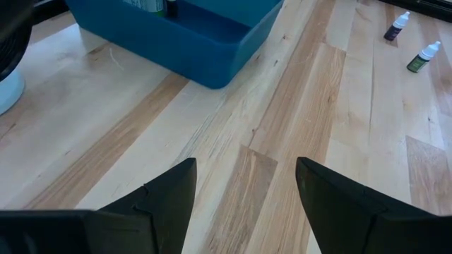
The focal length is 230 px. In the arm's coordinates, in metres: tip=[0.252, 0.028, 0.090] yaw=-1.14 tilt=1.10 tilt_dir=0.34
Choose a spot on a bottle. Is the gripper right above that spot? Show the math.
Bottle: pixel (419, 61)
Where the gripper would land: (219, 233)
Offset right in the picture ≈ 0.303 m
Offset up in the picture ≈ 0.259 m
Picture right, in the arm's axes = (cos(yaw), sin(yaw)) = (cos(-1.14), sin(-1.14)) = (0.418, -0.909)
Picture up, in the arm's axes = (-sin(yaw), cos(yaw)) = (0.909, 0.418)
Move = offset right · picture right + offset up · picture up = 0.303 · (0.418, -0.909) + 0.259 · (0.909, 0.418) = (0.362, -0.167) m
Goal = tip + move = (0.252, 0.028) + (0.362, -0.167) = (0.614, -0.139) m
Length of the move = √(0.362² + (-0.167)²) = 0.399 m
Lined up (within 0.02 m)? 0.399 ≥ 0.02, so no
